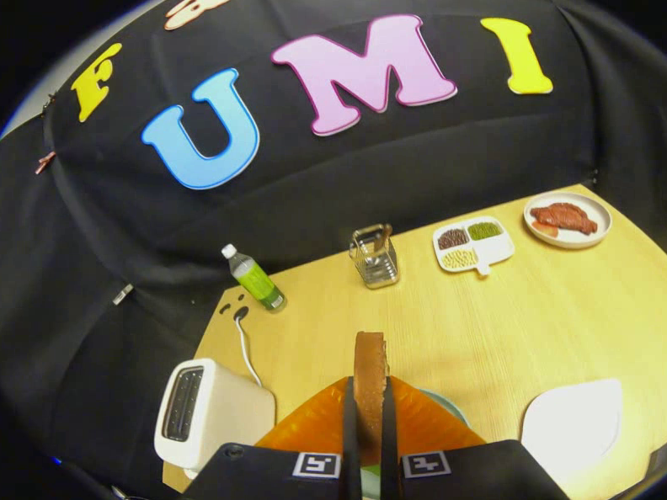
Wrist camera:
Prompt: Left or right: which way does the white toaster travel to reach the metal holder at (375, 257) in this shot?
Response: Right.

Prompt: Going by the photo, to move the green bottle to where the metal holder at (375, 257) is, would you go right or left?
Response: Right.

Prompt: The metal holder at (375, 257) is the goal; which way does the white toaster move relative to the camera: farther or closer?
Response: Farther.

